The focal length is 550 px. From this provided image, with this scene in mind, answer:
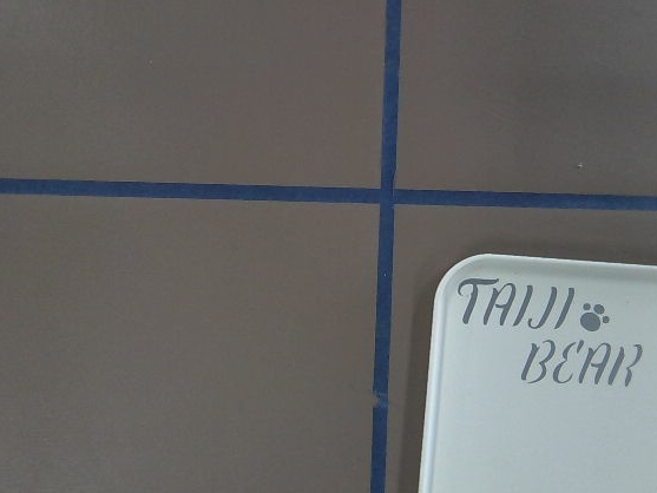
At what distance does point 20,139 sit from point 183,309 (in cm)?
15.1

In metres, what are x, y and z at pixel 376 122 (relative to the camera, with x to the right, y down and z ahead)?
(0.032, -0.082, 0.358)

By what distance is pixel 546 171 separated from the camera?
361 mm

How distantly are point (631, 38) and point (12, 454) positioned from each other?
49.5 centimetres

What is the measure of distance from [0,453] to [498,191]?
37.3cm

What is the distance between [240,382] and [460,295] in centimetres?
15.8

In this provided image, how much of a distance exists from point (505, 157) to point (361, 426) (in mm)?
204

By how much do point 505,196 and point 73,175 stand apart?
0.283 m

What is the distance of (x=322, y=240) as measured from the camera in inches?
14.28

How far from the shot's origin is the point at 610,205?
0.362 meters

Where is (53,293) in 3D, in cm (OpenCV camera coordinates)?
(-18.0, 3.0, 36.3)

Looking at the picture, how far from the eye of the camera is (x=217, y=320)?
365mm

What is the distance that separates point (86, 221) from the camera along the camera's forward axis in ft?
1.184

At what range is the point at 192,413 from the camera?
1.209 feet

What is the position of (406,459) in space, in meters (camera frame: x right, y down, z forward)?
(0.053, 0.144, 0.371)

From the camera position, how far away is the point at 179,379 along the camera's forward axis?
36.7 cm

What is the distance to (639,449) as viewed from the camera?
0.369 meters

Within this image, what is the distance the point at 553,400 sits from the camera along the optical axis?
0.367 meters
